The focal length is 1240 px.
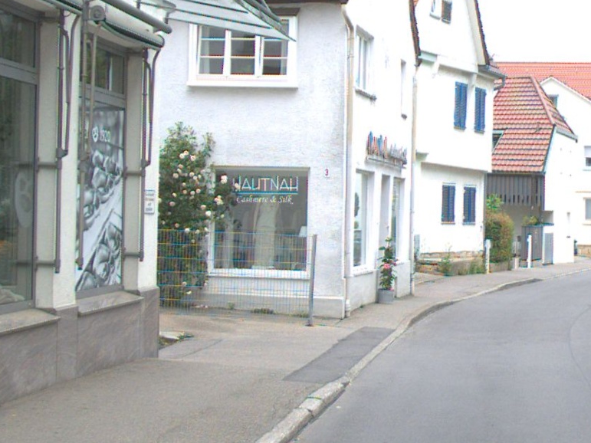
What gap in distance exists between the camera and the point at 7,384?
9.94 metres

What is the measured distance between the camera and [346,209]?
20.0 m

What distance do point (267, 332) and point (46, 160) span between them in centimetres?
749

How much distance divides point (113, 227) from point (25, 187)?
202 centimetres

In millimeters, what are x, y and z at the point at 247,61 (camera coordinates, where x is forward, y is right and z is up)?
(25150, -931, 3047)

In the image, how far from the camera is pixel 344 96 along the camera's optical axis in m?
20.0

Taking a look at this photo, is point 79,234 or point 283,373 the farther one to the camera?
point 283,373

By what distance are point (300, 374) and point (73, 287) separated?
281 centimetres

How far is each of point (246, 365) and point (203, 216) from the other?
6797 mm

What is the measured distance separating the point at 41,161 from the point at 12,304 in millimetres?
1190

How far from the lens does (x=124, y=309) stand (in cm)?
1259

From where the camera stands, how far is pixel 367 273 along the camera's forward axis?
21.5 meters

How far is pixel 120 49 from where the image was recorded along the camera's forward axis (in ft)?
43.0

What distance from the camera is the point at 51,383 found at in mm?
10811

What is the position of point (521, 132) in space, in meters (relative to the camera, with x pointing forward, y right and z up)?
(54.22, 9.99, 3.76)

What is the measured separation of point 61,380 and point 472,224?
1148 inches

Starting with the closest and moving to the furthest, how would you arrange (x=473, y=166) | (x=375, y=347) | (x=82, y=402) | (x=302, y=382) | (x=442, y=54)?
(x=82, y=402), (x=302, y=382), (x=375, y=347), (x=442, y=54), (x=473, y=166)

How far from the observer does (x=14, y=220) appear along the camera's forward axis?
10967 millimetres

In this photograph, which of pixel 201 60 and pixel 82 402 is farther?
pixel 201 60

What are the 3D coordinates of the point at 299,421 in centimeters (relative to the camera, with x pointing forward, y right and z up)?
(991, 3, -151)

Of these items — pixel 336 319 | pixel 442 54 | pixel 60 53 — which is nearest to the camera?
pixel 60 53

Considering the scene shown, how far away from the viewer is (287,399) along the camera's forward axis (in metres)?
11.0

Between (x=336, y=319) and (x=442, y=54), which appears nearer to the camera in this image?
(x=336, y=319)
